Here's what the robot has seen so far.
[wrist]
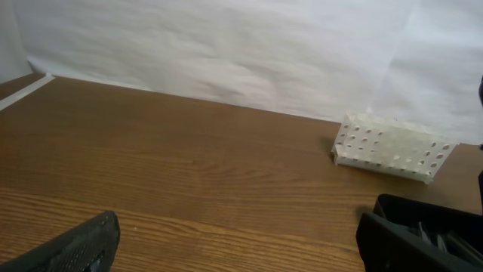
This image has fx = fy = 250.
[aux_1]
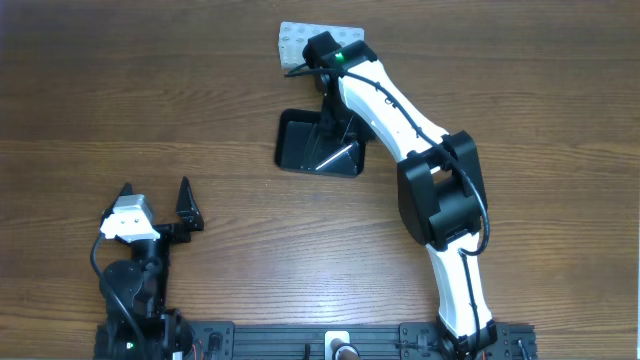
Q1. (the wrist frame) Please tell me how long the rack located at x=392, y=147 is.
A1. 19.6 centimeters, roughly.

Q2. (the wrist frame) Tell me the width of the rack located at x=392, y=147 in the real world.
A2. Approximately 10.2 centimeters.

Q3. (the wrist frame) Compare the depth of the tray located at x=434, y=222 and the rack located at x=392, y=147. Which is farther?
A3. The more distant is the rack.

